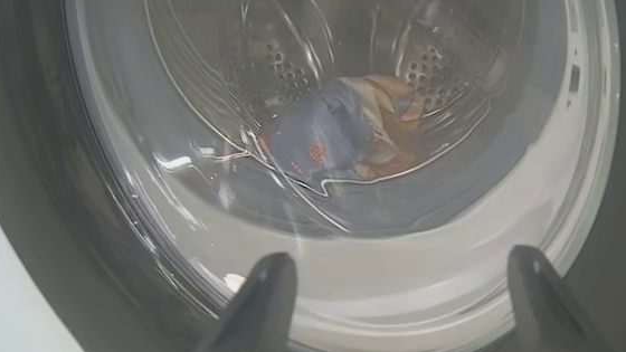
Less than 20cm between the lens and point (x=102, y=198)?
No.
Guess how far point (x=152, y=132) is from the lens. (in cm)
Close to 42.3cm.
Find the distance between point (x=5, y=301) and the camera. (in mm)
About 478mm from the camera.
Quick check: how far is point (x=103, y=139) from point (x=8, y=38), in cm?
Somewhere around 7.9cm.
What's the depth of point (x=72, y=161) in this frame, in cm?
About 39.3cm.
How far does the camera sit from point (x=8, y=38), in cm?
Depth: 36.3cm.
